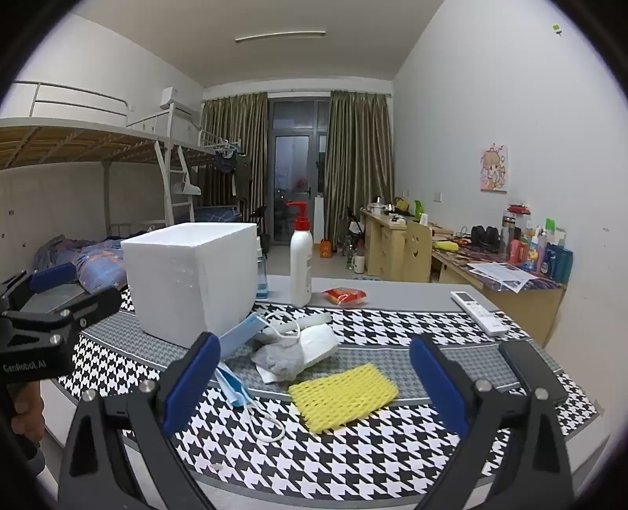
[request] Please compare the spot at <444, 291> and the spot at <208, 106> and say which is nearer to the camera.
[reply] the spot at <444, 291>
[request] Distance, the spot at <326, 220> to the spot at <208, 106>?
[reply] roughly 3.05 metres
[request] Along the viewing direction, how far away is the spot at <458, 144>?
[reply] roughly 1.53 metres
